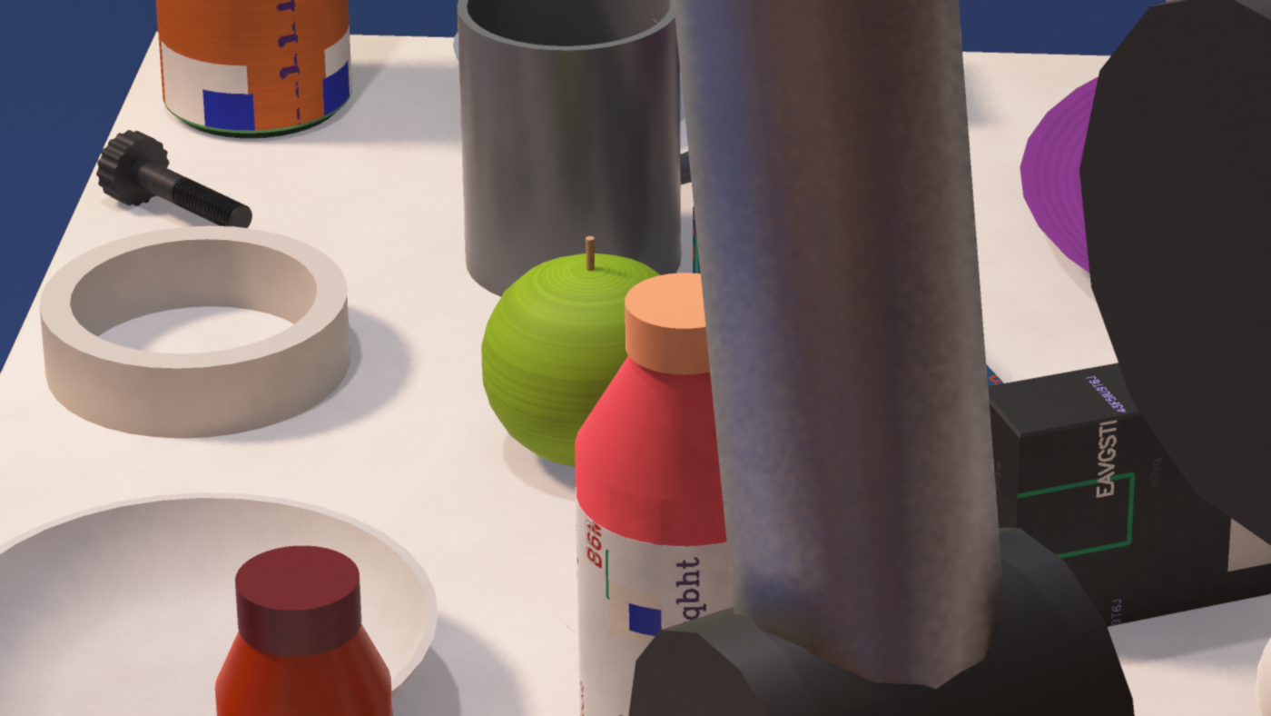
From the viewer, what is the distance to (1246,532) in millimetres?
1199

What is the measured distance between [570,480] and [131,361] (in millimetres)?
138

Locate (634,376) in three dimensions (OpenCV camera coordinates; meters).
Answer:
(0.000, 0.005, 1.083)

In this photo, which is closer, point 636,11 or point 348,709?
point 348,709

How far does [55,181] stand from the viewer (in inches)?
117.71

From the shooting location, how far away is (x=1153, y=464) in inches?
46.35

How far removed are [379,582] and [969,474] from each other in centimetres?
37.5

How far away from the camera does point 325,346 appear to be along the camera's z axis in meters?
1.311

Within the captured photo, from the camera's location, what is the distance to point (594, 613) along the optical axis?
1.107 m

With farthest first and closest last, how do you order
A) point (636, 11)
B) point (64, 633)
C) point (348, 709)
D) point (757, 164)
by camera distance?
point (636, 11) > point (64, 633) > point (348, 709) > point (757, 164)

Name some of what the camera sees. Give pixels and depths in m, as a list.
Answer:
- bolt [150,176]: 1.422 m

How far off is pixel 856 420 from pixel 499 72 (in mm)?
530

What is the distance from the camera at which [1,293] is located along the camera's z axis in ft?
9.327

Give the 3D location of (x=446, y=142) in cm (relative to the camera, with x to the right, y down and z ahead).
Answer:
(-6.5, -7.4, 147.7)

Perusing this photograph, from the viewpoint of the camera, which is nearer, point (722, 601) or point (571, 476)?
point (722, 601)

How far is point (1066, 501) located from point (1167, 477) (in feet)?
0.100

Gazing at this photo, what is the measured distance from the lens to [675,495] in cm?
107.6

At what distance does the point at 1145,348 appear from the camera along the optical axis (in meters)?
0.559
